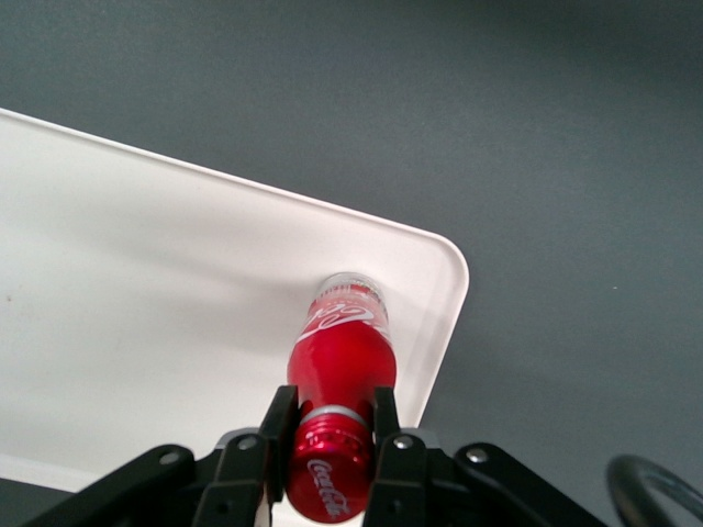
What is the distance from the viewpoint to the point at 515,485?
0.09 m

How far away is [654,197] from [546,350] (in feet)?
0.44

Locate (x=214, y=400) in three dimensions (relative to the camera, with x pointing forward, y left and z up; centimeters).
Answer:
(31.2, 10.5, -10.1)

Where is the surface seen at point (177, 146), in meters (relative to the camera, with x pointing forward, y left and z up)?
(0.273, 0.116, 0.076)

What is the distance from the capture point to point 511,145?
0.29 meters

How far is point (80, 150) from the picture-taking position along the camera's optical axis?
26.9 centimetres

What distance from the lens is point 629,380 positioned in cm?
33.0

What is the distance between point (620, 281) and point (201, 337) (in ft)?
1.01

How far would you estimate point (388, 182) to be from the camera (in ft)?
0.94

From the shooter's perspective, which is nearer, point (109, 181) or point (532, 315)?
point (109, 181)

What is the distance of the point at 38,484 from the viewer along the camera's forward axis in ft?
1.04

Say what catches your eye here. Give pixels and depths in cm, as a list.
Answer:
- tray [144, 286]: 29.1 cm
- bottle [342, 362]: 15.4 cm

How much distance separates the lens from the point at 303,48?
0.27 metres

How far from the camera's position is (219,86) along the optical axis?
0.878ft

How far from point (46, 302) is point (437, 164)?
0.934 ft

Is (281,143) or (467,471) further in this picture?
(281,143)

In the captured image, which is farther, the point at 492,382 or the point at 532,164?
the point at 492,382

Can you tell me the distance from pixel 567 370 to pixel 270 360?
0.23 meters
